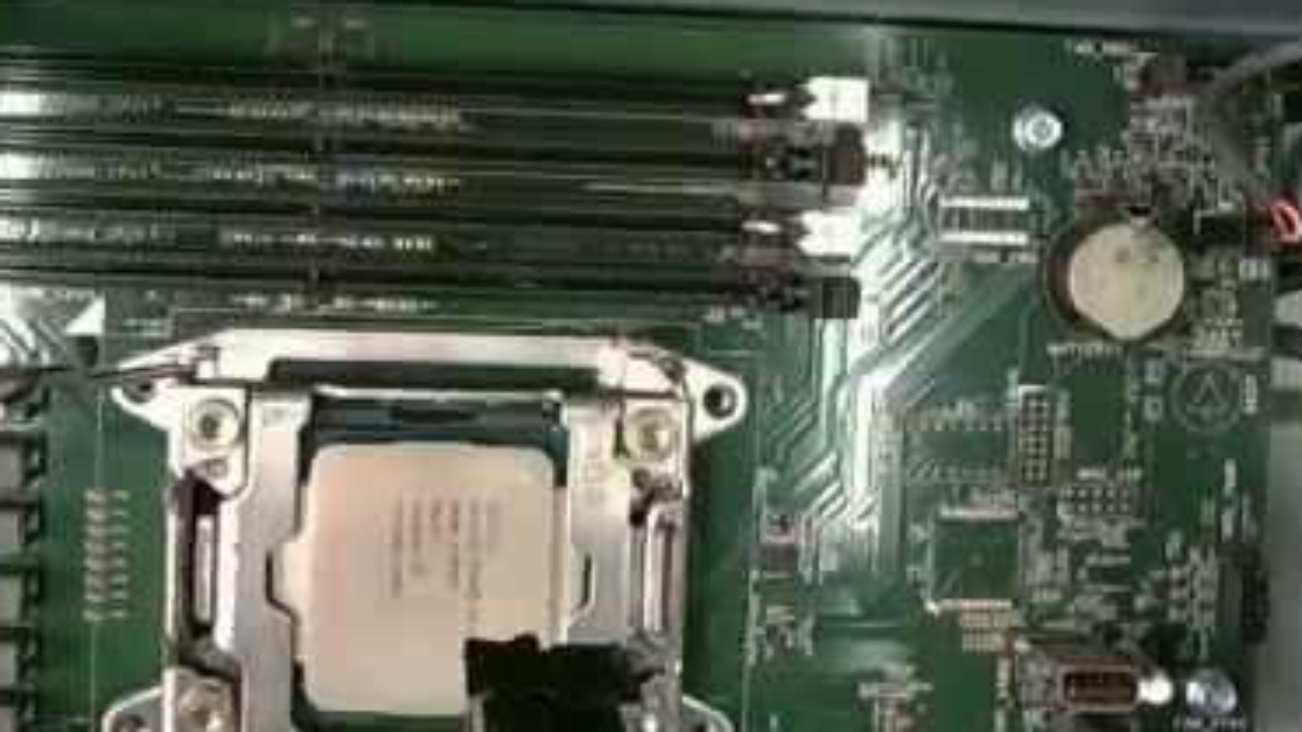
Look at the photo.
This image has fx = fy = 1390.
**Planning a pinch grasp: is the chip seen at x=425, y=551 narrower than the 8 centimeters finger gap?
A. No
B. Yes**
B. Yes

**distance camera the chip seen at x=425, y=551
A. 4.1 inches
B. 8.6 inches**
B. 8.6 inches

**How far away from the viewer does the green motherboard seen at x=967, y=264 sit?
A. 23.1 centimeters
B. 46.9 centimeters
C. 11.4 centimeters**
A. 23.1 centimeters

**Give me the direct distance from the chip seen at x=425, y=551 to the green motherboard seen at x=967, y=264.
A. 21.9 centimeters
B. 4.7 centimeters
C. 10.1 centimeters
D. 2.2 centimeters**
C. 10.1 centimeters

